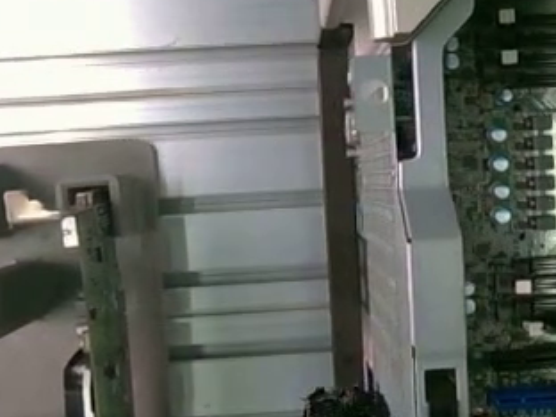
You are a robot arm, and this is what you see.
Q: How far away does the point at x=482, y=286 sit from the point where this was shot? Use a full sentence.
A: In camera coordinates, the point at x=482, y=286 has a depth of 14.0 in.
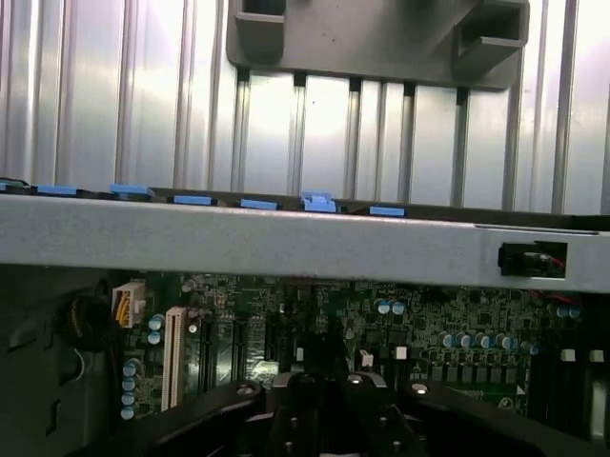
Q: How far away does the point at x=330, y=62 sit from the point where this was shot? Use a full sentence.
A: In camera coordinates, the point at x=330, y=62 has a depth of 10.1 in.
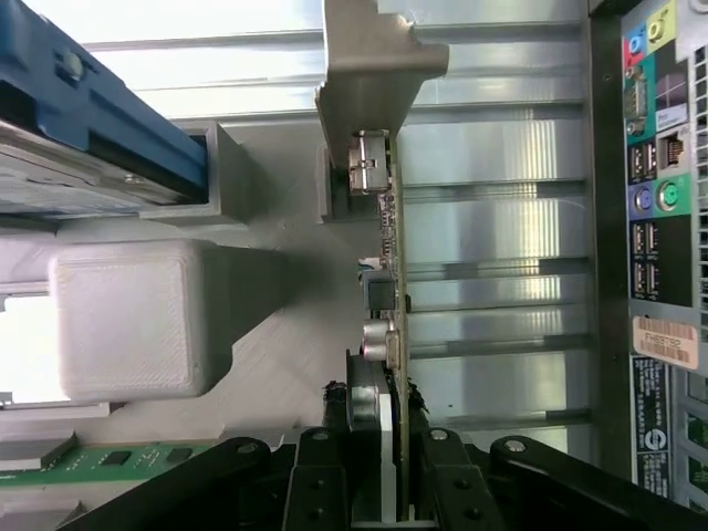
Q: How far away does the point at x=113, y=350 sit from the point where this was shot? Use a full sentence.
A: In camera coordinates, the point at x=113, y=350 has a depth of 2.9 in.
